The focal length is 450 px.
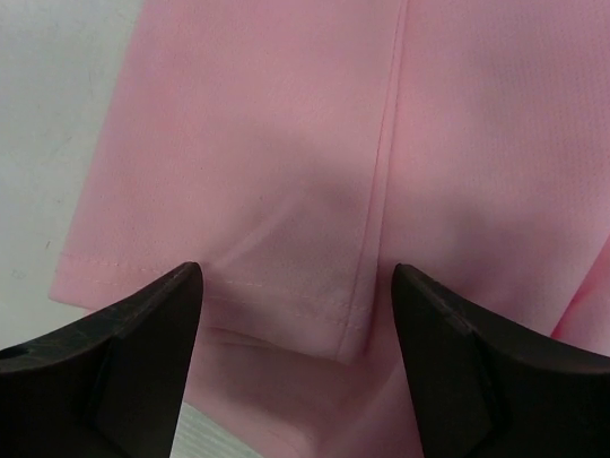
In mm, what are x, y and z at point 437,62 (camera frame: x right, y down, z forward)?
(42, -52, 138)

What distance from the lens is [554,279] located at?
0.412ft

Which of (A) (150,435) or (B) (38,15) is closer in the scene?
(A) (150,435)

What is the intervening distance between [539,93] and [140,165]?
13.4 centimetres

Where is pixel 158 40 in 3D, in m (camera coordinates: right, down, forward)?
(-0.054, -0.070, 0.160)

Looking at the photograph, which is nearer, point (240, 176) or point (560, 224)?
point (560, 224)

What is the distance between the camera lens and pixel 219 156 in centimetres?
15.6

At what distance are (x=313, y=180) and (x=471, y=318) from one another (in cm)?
7.3

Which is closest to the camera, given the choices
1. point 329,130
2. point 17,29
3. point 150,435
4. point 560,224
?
point 150,435

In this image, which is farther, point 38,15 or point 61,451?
point 38,15

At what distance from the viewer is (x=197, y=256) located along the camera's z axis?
158mm

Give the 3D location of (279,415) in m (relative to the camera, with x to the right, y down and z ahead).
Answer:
(-0.009, 0.066, 0.160)

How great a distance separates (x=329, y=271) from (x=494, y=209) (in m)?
0.055

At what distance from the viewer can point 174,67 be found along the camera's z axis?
0.159 meters

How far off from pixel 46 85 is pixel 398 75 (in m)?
0.135

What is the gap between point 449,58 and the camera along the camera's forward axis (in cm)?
13.7

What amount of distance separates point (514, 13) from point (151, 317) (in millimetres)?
141

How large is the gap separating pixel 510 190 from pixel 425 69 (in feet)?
0.150

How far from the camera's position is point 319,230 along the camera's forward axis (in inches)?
5.91

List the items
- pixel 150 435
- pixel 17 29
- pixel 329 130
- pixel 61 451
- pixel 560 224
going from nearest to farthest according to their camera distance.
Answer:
pixel 61 451 → pixel 150 435 → pixel 560 224 → pixel 329 130 → pixel 17 29

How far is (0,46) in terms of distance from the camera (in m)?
0.171

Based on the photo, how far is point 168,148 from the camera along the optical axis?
0.522 ft

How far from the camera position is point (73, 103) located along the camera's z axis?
0.551ft
